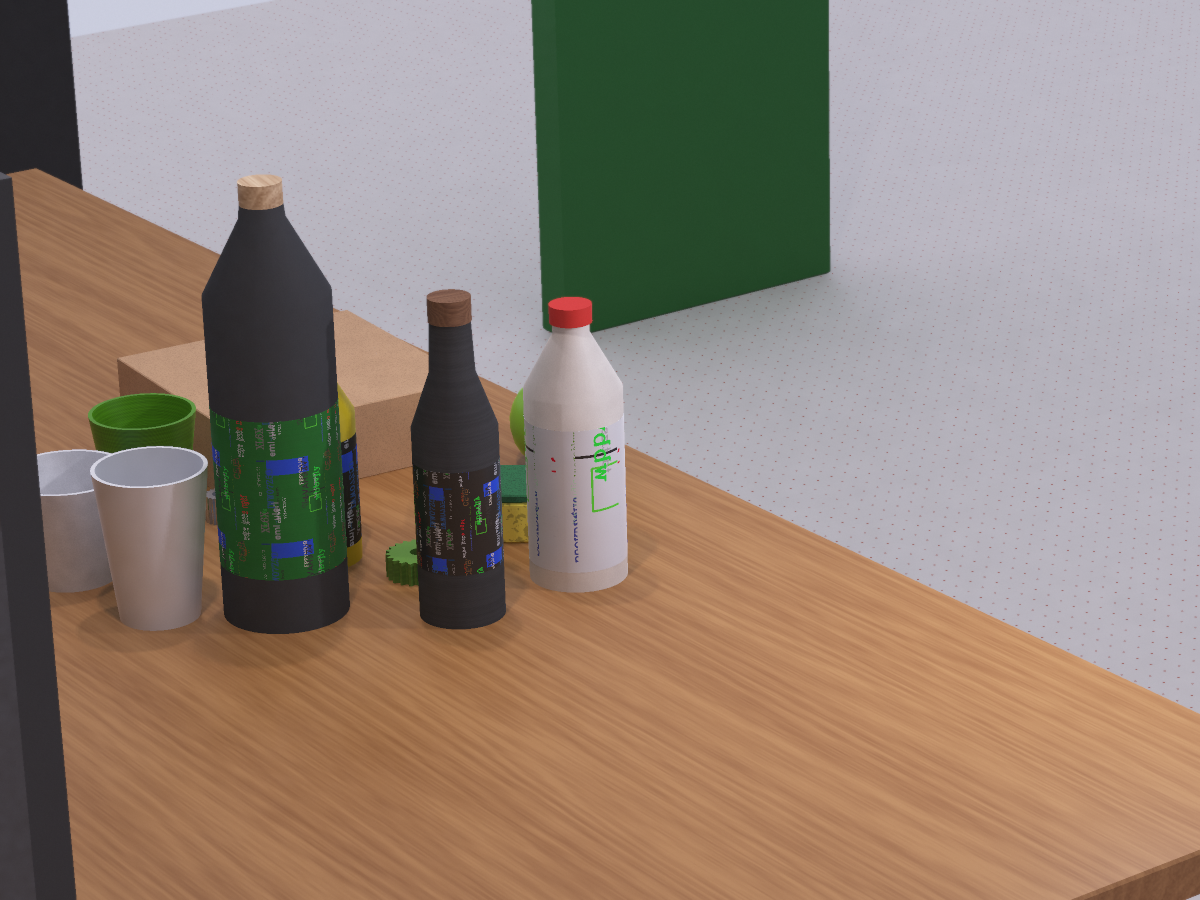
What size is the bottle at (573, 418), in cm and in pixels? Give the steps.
Physical size ≈ 20.8 cm
Endpoints: (569, 297), (579, 591)
Size in pixels = √((579 − 569)² + (591 − 297)²) = 294 px
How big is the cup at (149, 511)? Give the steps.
Physical size ≈ 12.9 cm
Endpoints: (149, 447), (149, 630)
Size in pixels = 630 − 447 = 183 px
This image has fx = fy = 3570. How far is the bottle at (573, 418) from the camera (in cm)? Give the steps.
Depth = focal length × physical size / size in pixels = 3570 × 20.8 / 294 = 252.6 cm
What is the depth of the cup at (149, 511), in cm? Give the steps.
Depth = focal length × physical size / size in pixels = 3570 × 12.9 / 183 = 251.7 cm
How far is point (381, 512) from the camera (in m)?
2.659
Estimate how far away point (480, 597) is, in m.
2.445
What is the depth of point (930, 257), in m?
5.892
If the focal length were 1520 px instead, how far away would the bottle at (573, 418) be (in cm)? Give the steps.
Depth = focal length × physical size / size in pixels = 1520 × 20.8 / 294 = 107.5 cm
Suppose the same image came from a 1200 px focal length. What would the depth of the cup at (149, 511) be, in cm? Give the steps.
Depth = focal length × physical size / size in pixels = 1200 × 12.9 / 183 = 84.6 cm
